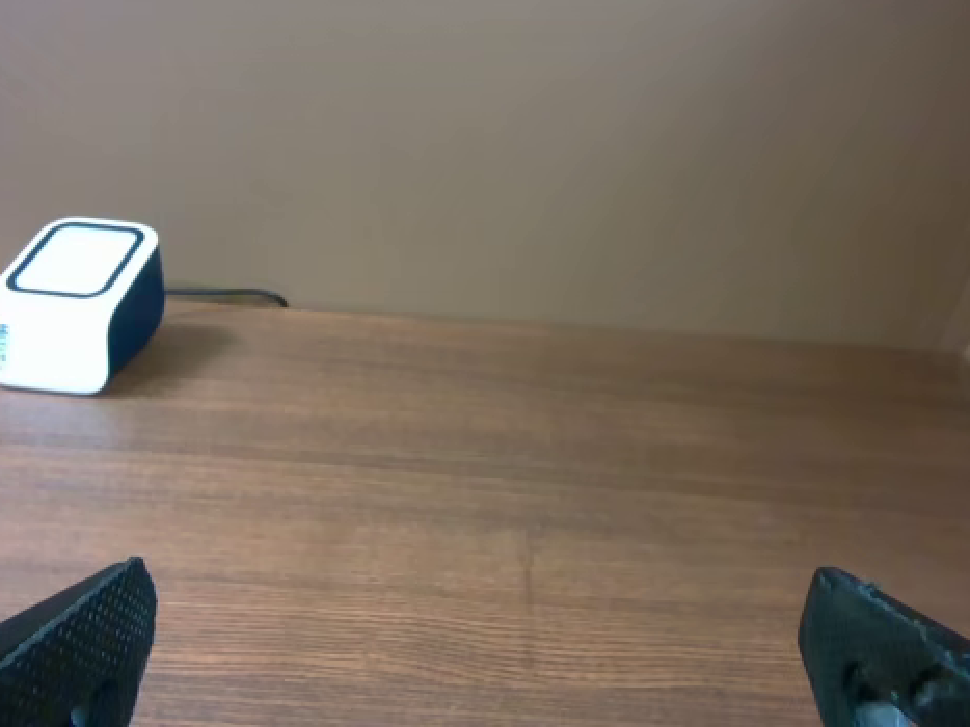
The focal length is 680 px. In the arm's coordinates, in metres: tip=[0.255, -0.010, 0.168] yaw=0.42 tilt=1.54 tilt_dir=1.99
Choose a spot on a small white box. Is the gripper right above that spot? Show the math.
Small white box: pixel (71, 310)
Spot straight below the gripper: below the picture
Offset right in the picture ≈ -0.260 m
Offset up in the picture ≈ 0.336 m
Picture right, in the arm's axes = (cos(yaw), sin(yaw)) = (cos(0.42), sin(0.42)) = (0.913, 0.408)
Picture up, in the arm's axes = (-sin(yaw), cos(yaw)) = (-0.408, 0.913)
Move = offset right × picture right + offset up × picture up = -0.260 × (0.913, 0.408) + 0.336 × (-0.408, 0.913) = (-0.374, 0.201) m
Target = tip + move = (0.255, -0.010) + (-0.374, 0.201) = (-0.119, 0.191) m
Distance to move = √((-0.374)² + 0.201²) = 0.425 m
Lined up (within 0.02 m)? 0.425 ≥ 0.02, so no
